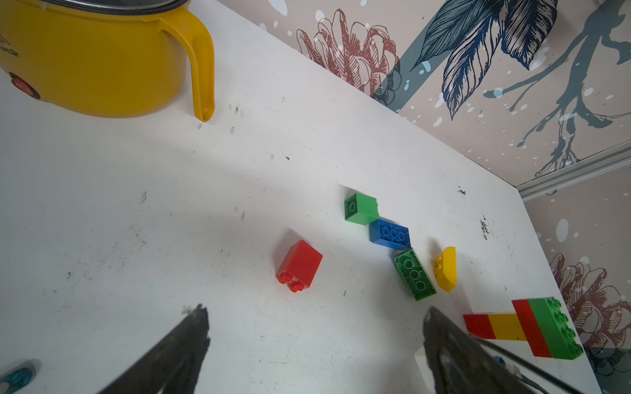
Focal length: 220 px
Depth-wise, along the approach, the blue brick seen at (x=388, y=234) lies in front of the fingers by 21 centimetres.
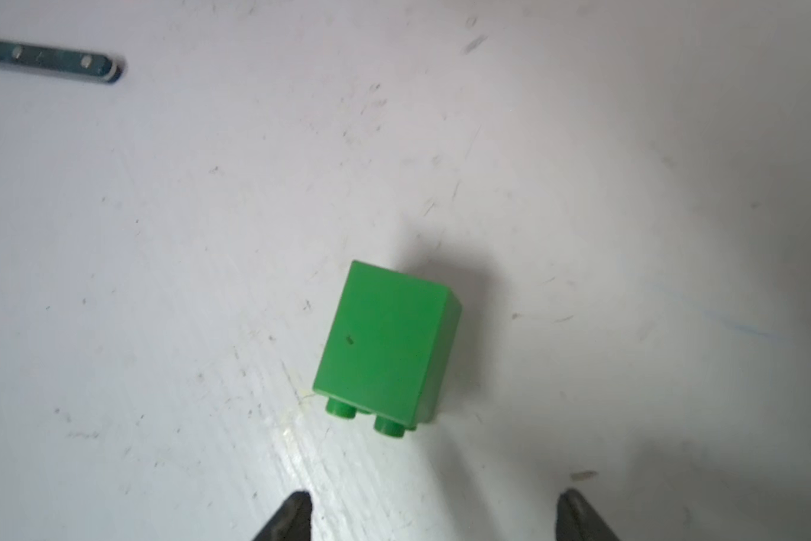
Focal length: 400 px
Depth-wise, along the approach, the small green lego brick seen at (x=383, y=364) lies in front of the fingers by 3 centimetres.
